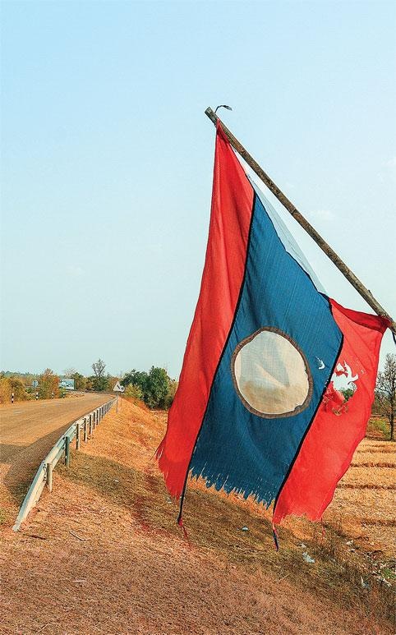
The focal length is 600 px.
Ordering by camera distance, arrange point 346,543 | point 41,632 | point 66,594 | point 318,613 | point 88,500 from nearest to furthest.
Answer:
1. point 41,632
2. point 66,594
3. point 318,613
4. point 88,500
5. point 346,543

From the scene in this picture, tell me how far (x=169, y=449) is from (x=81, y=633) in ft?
6.01

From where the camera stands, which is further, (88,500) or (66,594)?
(88,500)

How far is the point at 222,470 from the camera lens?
238 inches

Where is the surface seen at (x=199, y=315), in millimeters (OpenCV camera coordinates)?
(13, -17, 6293)

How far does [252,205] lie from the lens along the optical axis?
6301 mm

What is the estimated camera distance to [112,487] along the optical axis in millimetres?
11867

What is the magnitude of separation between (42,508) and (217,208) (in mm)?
5671

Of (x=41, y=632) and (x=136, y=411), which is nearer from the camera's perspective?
(x=41, y=632)

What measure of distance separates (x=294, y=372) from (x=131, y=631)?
2.88 m

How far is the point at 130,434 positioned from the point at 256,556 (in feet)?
53.1

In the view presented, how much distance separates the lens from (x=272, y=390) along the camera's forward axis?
5.95 m

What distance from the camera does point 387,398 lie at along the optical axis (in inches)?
2375

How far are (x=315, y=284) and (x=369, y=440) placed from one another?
50294mm

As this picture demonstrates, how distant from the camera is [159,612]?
20.1 feet

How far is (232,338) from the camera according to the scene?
20.2 ft

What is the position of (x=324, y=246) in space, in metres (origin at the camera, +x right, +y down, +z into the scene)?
(1.23, -0.69, 5.86)

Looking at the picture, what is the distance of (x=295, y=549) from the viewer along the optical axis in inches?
432

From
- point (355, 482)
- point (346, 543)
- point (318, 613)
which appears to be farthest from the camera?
point (355, 482)

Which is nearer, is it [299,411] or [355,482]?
[299,411]

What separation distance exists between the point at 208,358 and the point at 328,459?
62.3 inches

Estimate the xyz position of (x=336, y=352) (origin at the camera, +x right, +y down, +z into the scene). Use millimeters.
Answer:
(1396, 348, 6031)

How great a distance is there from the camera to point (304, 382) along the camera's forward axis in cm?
595
